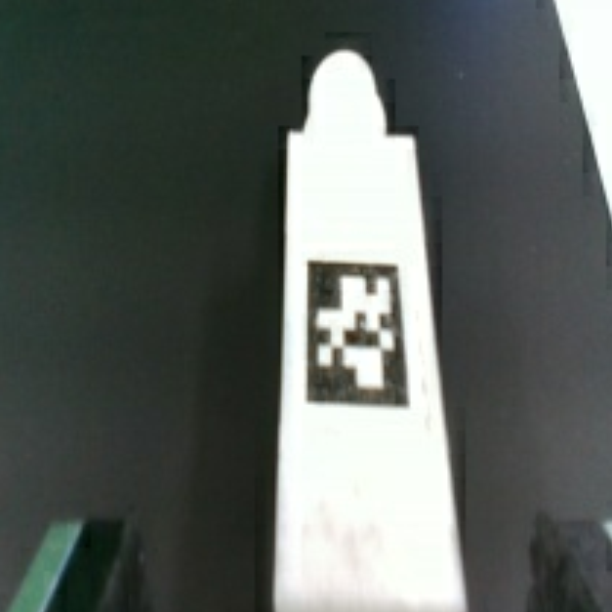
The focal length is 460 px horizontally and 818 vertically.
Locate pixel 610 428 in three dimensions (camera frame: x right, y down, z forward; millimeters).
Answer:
(78, 18, 119)

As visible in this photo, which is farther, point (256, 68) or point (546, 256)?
point (256, 68)

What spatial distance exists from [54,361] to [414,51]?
0.132 m

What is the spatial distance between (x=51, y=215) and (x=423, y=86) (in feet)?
0.409

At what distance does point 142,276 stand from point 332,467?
0.253 ft

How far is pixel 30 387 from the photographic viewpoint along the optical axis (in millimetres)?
121

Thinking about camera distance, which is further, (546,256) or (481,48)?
(481,48)

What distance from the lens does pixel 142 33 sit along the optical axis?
6.83 inches

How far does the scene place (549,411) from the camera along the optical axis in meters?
0.120

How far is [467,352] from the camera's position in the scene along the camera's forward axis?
0.413 ft

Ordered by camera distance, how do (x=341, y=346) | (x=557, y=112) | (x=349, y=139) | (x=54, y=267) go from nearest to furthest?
(x=341, y=346) < (x=349, y=139) < (x=54, y=267) < (x=557, y=112)

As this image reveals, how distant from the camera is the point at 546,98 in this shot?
0.163m

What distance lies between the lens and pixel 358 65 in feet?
0.420

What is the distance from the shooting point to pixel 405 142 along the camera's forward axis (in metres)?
0.110

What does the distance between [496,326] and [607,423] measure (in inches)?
1.18

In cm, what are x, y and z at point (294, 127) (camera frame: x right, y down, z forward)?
(-0.4, -3.4, 15.6)

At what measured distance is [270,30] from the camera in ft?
0.573

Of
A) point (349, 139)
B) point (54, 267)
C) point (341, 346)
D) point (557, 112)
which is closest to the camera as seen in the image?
point (341, 346)

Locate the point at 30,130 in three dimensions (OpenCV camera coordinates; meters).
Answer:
(-0.091, -0.033, 0.154)

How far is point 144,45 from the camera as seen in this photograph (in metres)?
0.171

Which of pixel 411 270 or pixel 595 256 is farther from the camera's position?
pixel 595 256

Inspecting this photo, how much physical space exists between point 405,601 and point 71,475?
0.083 m
